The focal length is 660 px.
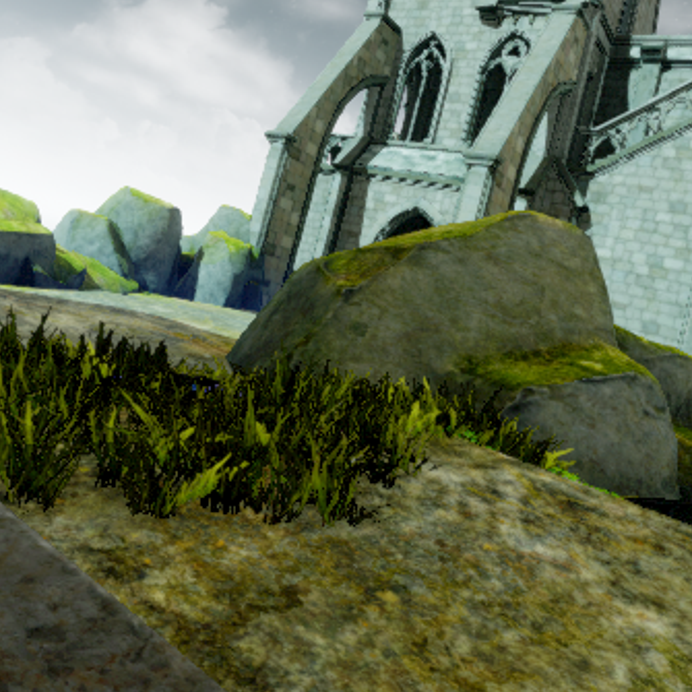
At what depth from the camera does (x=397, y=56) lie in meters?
24.3

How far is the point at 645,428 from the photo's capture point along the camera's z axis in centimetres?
839

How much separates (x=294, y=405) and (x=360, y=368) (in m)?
3.69

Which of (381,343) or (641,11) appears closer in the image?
(381,343)

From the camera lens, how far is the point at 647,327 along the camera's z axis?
20504 millimetres

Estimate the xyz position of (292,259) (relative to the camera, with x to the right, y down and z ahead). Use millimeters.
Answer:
(-1893, -3107, 22411)

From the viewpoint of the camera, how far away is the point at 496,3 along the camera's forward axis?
71.4 ft

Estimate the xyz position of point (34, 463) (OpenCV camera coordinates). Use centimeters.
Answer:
(-133, 48, 281)

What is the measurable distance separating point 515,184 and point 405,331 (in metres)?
11.9

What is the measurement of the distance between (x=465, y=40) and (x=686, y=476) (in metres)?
18.7

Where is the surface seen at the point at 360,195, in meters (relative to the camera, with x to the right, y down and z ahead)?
(0.49, -5.71, 24.00)

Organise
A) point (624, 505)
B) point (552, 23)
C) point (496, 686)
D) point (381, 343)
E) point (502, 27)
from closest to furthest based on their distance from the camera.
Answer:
point (496, 686), point (624, 505), point (381, 343), point (552, 23), point (502, 27)

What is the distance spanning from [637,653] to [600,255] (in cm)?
1999

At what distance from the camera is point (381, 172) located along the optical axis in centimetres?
2338

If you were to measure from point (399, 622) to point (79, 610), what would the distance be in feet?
4.13

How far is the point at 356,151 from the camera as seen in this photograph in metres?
24.0

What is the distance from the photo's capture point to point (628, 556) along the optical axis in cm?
350

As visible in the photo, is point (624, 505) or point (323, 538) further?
point (624, 505)

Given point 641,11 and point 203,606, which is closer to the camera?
point 203,606

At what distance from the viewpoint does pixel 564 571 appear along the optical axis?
3.24 m

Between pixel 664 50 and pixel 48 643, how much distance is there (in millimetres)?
26198

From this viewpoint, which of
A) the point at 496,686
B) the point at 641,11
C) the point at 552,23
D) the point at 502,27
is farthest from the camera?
the point at 641,11

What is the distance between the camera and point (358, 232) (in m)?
24.0
